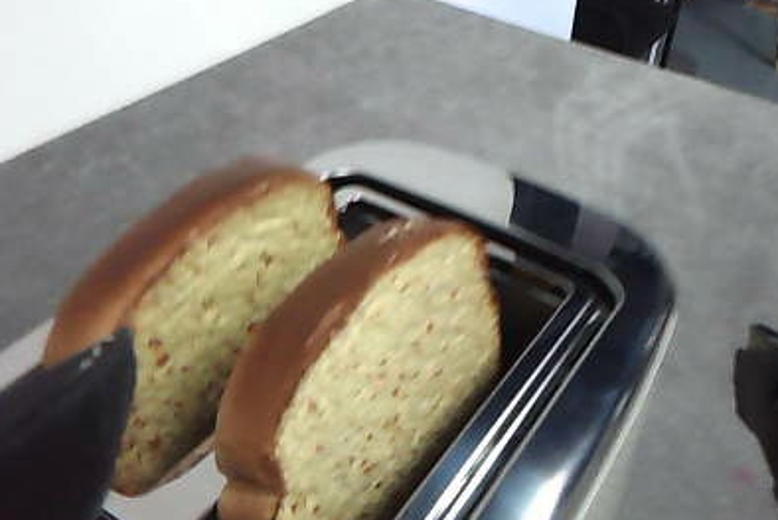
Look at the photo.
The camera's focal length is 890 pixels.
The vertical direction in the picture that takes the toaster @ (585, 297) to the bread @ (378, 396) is down.
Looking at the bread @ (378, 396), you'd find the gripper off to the right in this shot.
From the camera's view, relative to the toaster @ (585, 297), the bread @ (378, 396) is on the left.
